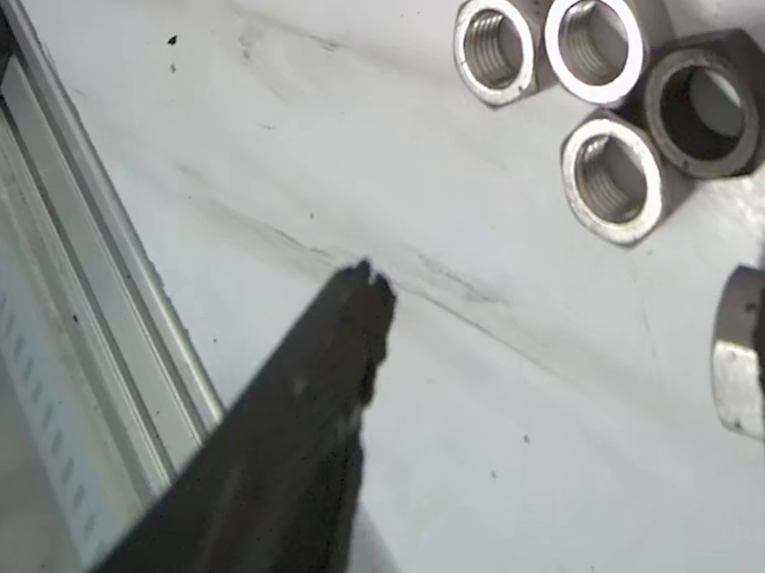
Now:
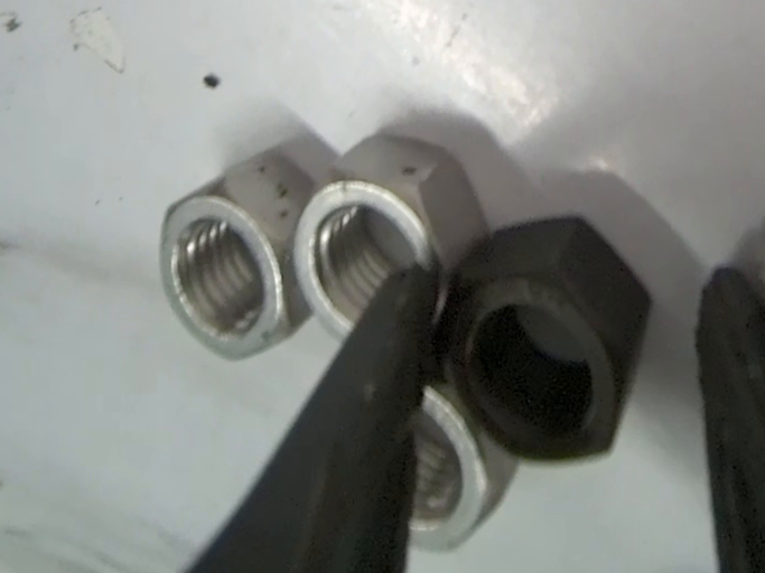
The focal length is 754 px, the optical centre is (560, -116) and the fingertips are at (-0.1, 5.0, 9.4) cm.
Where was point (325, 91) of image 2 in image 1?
out of view
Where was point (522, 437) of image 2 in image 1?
[690, 163]
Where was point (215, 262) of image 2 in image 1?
[488, 39]
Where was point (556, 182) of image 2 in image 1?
[725, 8]
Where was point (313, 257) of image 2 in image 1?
[557, 37]
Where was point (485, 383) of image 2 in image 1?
[665, 126]
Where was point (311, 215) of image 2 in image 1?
[559, 6]
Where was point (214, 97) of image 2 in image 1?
out of view
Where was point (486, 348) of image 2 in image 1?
[669, 101]
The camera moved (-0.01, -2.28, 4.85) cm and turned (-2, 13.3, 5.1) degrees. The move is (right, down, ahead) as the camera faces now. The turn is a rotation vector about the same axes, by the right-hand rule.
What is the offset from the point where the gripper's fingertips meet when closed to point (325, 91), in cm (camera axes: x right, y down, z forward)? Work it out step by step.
In image 1: out of view, so can't triangulate
Depth ≈ 11.6 cm
Right of the camera ≈ -3.6 cm
Down from the camera ≈ 3.0 cm
From the fingertips = (right, down, depth) − fingertips = (-3.6, 3.0, 11.6) − (-0.1, 5.0, 9.4) = (-3.5, -2.0, 2.2) cm
Between the fingers? no
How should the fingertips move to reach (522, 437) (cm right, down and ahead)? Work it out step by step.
In image 1: (690, 163)
Lens distortion: small
Corrected for the turn = (690, 163) rotated by (2, -13.3, -5.1) degrees = (536, 125)
Parallax in y = 125 − 437 = -312 px
Pixels from centre = 125 − (-116) = 241 px
Depth = (focal length × move down − pixels from centre × move ahead) ÷ parallax = (754 × (-2.28) − 241 × 4.85) ÷ (-312) = (-1719.12 − 1168.85) ÷ (-312) = -2887.97 ÷ (-312) = 9.3 cm
Right of the camera ≈ -0.5 cm
Down from the camera ≈ 6.4 cm
From the fingertips = (right, down, depth) − fingertips = (-0.5, 6.4, 9.3) − (-0.1, 5.0, 9.4) = (-0.4, 1.4, -0.1) cm
Between the fingers? maybe
